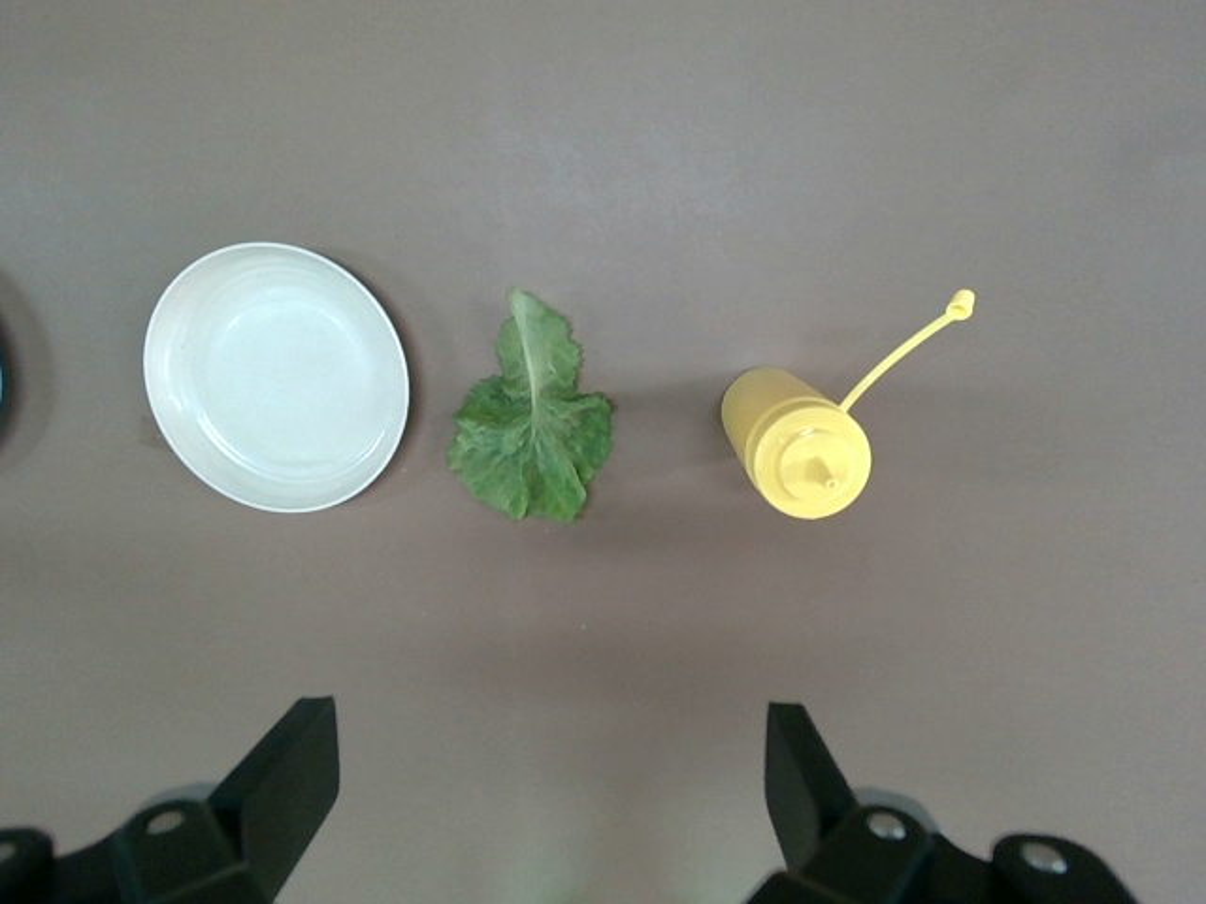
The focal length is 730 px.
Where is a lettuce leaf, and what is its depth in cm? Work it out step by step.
Location: (530, 447)
Edges: (497, 509), (574, 341)
Span in the image = √((574 − 497)² + (509 − 341)²) = 185 px
Physical span ≈ 14.1 cm
Distance from the camera = focal length × physical span / span in the image = 730 × 14.1 / 185 = 55.6 cm
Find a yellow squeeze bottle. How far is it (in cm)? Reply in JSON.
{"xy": [801, 447], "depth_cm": 37.5}
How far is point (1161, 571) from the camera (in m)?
0.553
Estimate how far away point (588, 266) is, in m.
0.523
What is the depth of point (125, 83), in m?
0.510
